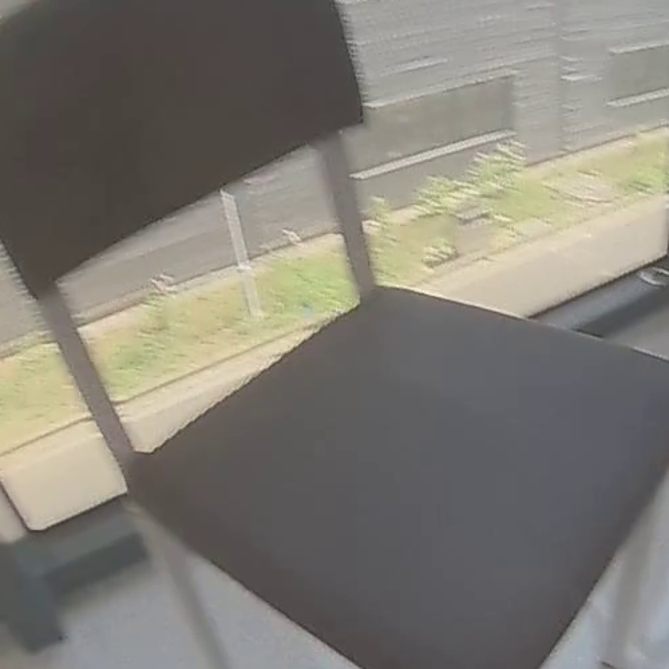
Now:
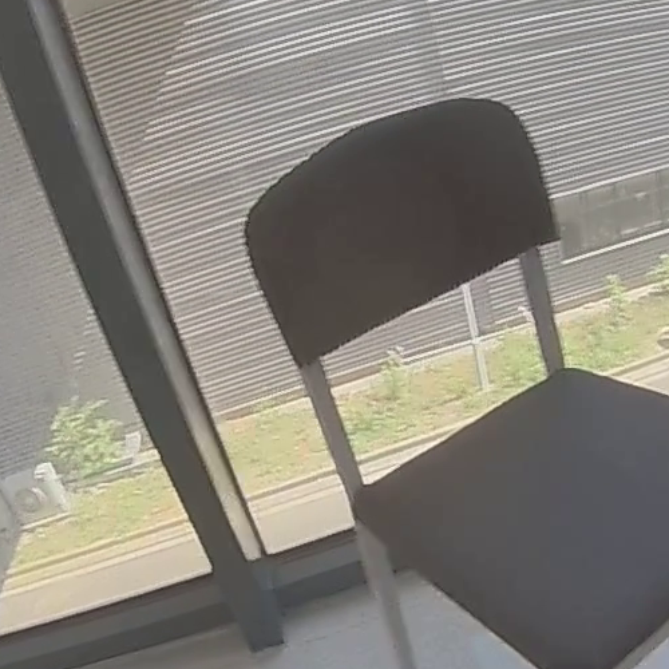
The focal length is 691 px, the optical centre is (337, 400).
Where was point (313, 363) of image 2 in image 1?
[51, 293]
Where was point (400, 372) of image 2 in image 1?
[169, 302]
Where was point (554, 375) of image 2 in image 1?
[368, 296]
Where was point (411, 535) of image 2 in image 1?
[210, 510]
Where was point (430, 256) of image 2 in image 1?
[214, 139]
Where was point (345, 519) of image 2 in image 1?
[115, 485]
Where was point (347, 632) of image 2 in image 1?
[137, 617]
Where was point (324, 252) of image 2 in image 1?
[66, 130]
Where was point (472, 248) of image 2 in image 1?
[270, 130]
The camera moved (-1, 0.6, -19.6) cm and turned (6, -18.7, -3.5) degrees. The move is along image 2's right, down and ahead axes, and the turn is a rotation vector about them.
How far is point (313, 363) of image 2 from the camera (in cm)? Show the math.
In image 1: (51, 293)
Lens distortion: too large to triangulate
Depth by eye ≈ 74.4 cm
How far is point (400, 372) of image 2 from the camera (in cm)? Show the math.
In image 1: (169, 302)
Lens distortion: small
Corrected for the turn = (169, 302) rotated by (-6, 18.7, 3.5) degrees = (402, 374)
Parallax in x = 402 - 400 = 2 px, too small to triangulate
Depth by eye ≈ 118.2 cm
